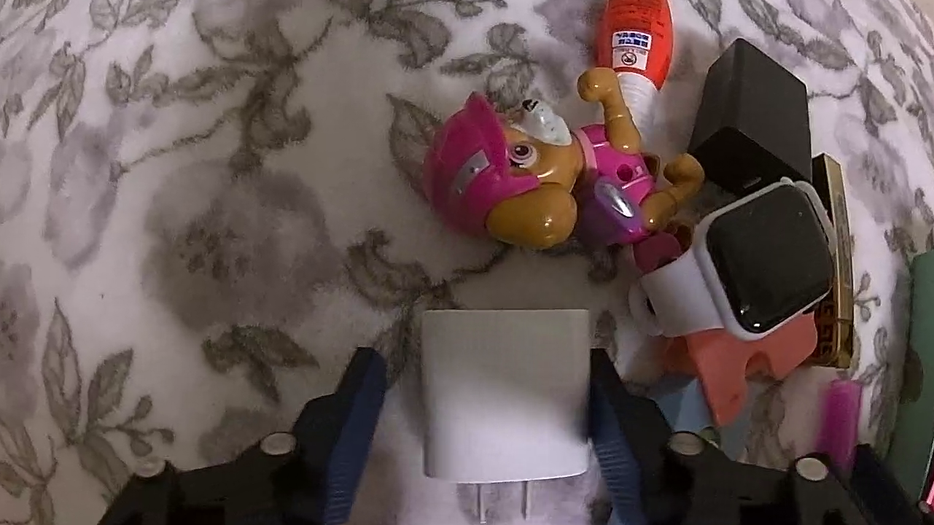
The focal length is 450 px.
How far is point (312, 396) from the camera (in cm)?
11.9
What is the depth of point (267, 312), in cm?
12.3
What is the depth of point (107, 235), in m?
0.12
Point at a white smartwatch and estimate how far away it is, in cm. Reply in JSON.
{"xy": [756, 265], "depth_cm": 9.4}
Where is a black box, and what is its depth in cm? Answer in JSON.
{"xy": [752, 130], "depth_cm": 12.1}
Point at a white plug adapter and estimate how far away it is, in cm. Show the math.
Pixel: (505, 376)
Opposite edges: (424, 397), (587, 397)
Size in pixels = 587 − 424 = 163 px
True size ≈ 3.9 cm
Depth = focal length × true size ÷ size in pixels = 450 × 3.9 ÷ 163 = 10.8 cm
